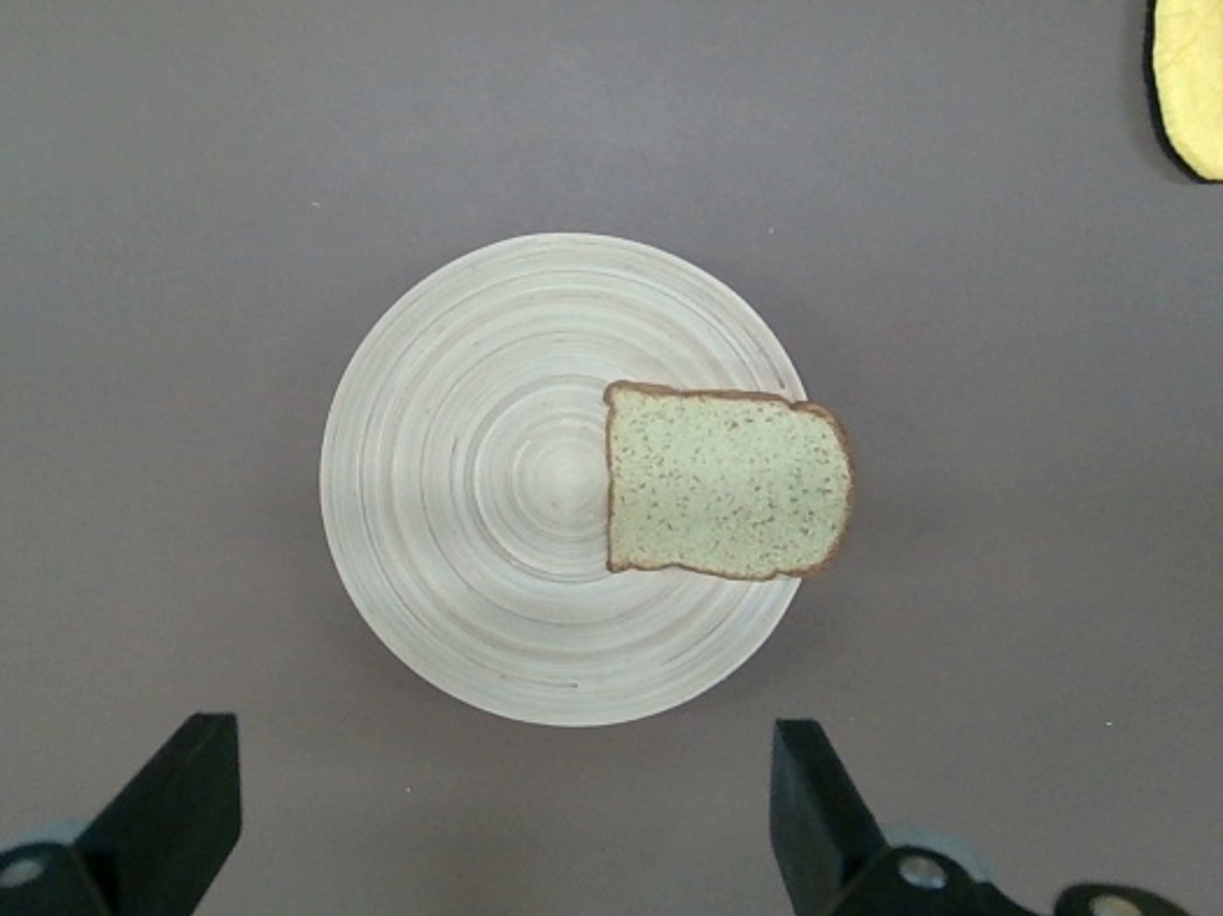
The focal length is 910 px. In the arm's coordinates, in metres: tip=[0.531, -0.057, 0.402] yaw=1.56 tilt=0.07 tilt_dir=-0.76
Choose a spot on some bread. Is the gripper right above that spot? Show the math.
Bread: at (732, 483)
Where the gripper would land: (582, 404)
Error right in the image ≈ 0.087 m
Error up in the image ≈ -0.040 m
Image right, in the arm's axes = (cos(yaw), sin(yaw)) = (cos(1.56), sin(1.56)) = (0.011, 1.000)
Image up, in the arm's axes = (-sin(yaw), cos(yaw)) = (-1.000, 0.011)
Move = error right * image right + error up * image up = 0.087 * (0.011, 1.000) + (-0.040) * (-1.000, 0.011) = (0.041, 0.087) m
Target = tip + move = (0.531, -0.057) + (0.041, 0.087) = (0.572, 0.030) m
Distance to move = sqrt(0.041^2 + 0.087^2) = 0.096 m
Lined up (within 0.02 m)? 0.096 >= 0.02, so no
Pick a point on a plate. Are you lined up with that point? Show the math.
Plate: at (462, 453)
Where the gripper would land: (582, 404)
Error right in the image ≈ -0.075 m
Error up in the image ≈ -0.029 m
Image right, in the arm's axes = (cos(yaw), sin(yaw)) = (cos(1.56), sin(1.56)) = (0.011, 1.000)
Image up, in the arm's axes = (-sin(yaw), cos(yaw)) = (-1.000, 0.011)
Move = error right * image right + error up * image up = -0.075 * (0.011, 1.000) + (-0.029) * (-1.000, 0.011) = (0.028, -0.075) m
Target = tip + move = (0.531, -0.057) + (0.028, -0.075) = (0.559, -0.132) m
Distance to move = sqrt(0.028^2 + (-0.075)^2) = 0.080 m
Lined up (within 0.02 m)? 0.080 >= 0.02, so no
